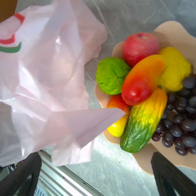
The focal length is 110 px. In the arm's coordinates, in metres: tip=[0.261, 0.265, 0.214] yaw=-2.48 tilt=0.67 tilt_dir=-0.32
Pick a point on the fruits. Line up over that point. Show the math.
Fruits: at (141, 79)
Where the gripper would land: (122, 129)
Error right in the picture ≈ 0.037 m
Error up in the picture ≈ 0.075 m
Picture right, in the arm's axes = (cos(yaw), sin(yaw)) = (cos(-2.48), sin(-2.48)) = (-0.789, -0.614)
Picture up, in the arm's axes = (-sin(yaw), cos(yaw)) = (0.614, -0.789)
Move = error right · picture right + error up · picture up = 0.037 · (-0.789, -0.614) + 0.075 · (0.614, -0.789) = (0.017, -0.082) m
New position = tip + move = (0.261, 0.265) + (0.017, -0.082) = (0.278, 0.183) m
Length of the move = √(0.017² + (-0.082)²) = 0.084 m
Lined up before the move (within 0.02 m)? 0.084 ≥ 0.02, so no
